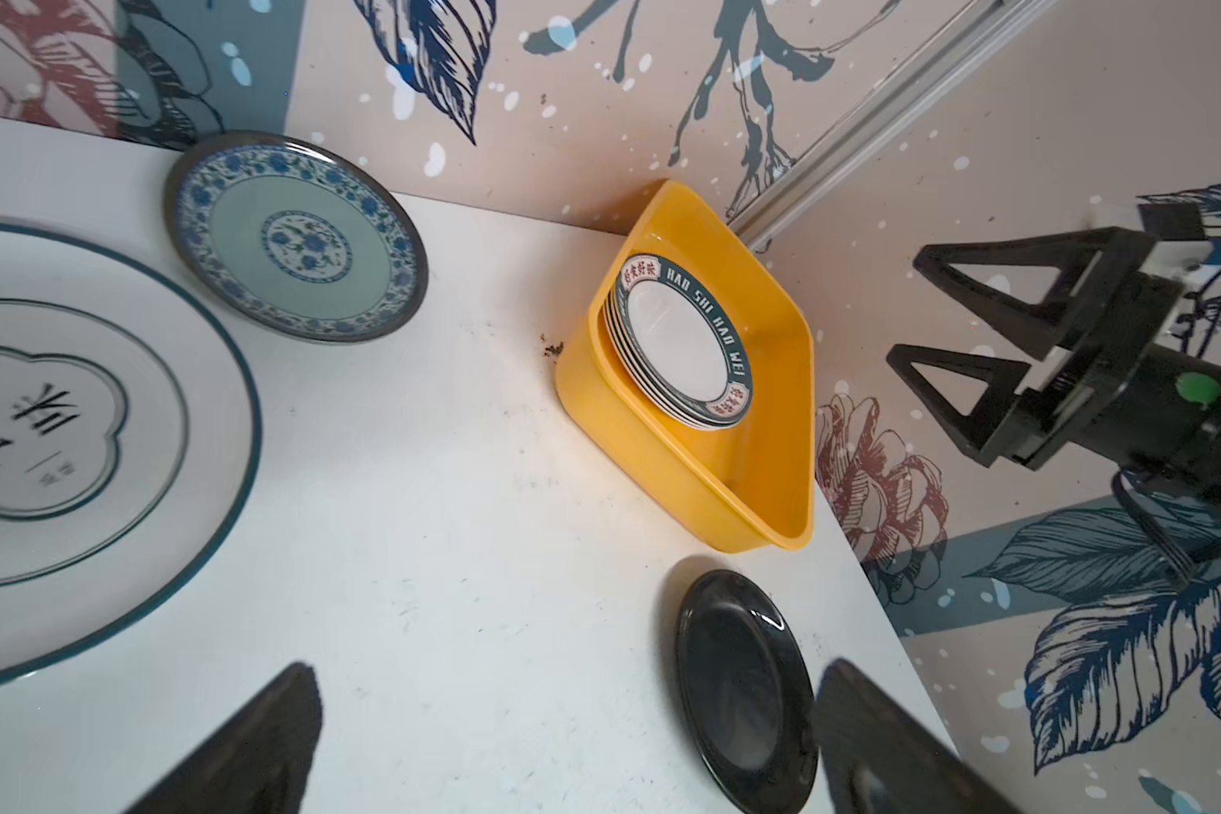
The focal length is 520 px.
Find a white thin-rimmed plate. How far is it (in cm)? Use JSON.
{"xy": [48, 411], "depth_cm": 21.9}
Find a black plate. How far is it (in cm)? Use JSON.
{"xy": [745, 686], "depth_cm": 38.6}
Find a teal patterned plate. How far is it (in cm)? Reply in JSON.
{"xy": [299, 238], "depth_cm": 33.4}
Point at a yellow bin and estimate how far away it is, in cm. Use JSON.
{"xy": [668, 456], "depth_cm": 37.4}
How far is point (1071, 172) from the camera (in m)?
0.483
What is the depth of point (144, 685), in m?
0.204
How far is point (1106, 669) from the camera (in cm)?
49.0
